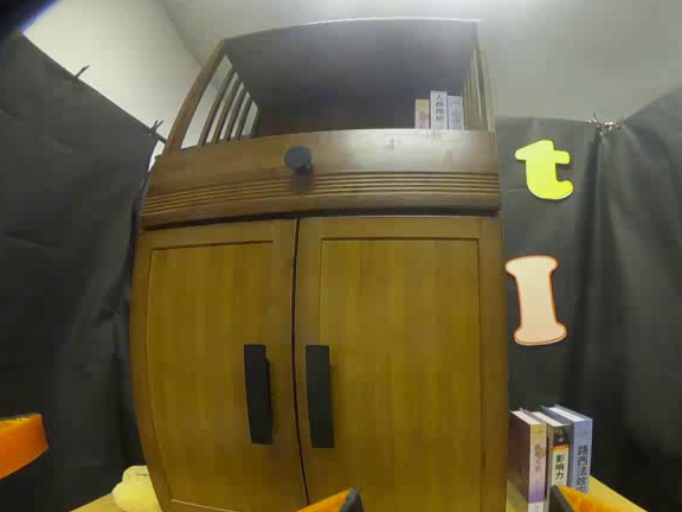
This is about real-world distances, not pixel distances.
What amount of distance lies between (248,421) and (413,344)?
0.262m

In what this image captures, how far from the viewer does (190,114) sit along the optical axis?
26.07 inches

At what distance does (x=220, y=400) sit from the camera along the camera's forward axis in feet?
1.594

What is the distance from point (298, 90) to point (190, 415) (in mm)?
842

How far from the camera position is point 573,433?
1.499 feet

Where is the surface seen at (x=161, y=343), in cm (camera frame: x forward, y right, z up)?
(52.0, -28.1, -12.9)

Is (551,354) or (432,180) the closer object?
(432,180)

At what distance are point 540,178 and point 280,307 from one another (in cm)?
111.9

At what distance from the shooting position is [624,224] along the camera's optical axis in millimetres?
890

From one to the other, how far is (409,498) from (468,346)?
25.9 centimetres

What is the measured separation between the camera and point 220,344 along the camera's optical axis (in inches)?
19.83

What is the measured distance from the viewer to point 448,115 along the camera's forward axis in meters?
0.777

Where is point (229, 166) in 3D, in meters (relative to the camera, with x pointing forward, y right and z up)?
(0.569, -0.182, 0.161)

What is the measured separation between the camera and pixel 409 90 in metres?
0.866

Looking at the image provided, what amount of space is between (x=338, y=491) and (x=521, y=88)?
6.114 ft

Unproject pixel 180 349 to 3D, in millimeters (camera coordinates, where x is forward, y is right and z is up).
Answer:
(513, -245, -138)

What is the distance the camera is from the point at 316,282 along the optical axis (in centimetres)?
50.2

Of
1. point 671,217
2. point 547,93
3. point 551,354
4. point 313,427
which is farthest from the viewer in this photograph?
point 547,93

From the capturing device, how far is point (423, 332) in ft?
1.515

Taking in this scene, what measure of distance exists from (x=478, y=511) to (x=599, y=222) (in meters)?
1.060

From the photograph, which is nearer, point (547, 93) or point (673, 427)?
point (673, 427)

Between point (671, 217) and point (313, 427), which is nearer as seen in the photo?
point (313, 427)

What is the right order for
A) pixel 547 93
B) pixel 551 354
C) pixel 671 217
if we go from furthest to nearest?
pixel 547 93, pixel 551 354, pixel 671 217
